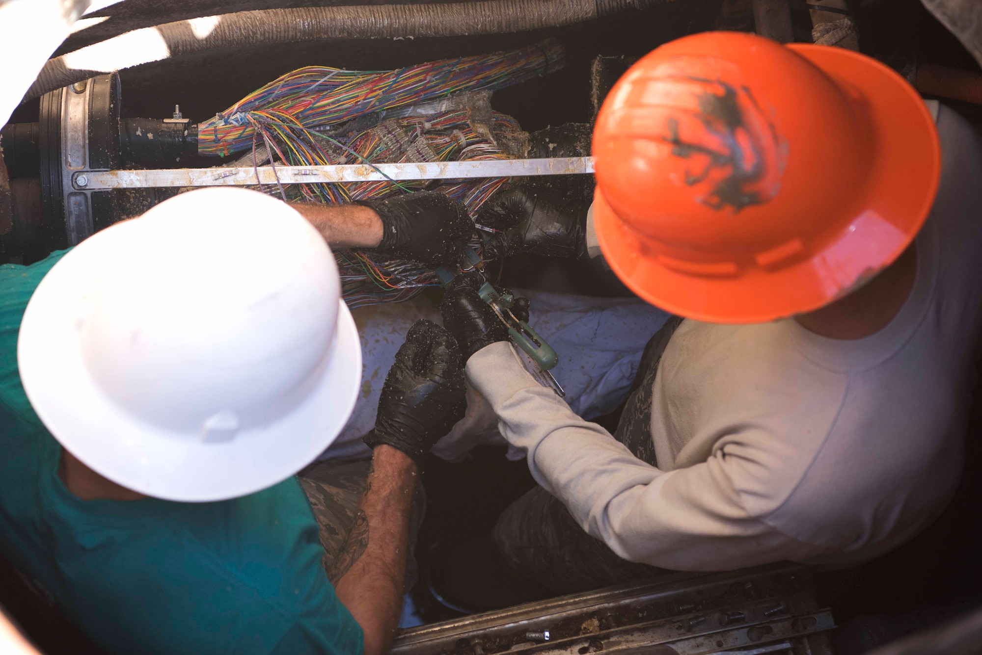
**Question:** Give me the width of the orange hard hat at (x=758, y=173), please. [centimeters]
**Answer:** 25.5 cm.

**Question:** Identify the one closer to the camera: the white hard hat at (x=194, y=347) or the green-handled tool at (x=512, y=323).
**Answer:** The white hard hat.

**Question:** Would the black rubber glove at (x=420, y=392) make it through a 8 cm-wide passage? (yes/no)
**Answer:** No.

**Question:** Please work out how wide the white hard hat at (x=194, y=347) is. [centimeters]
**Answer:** 25.0 cm.

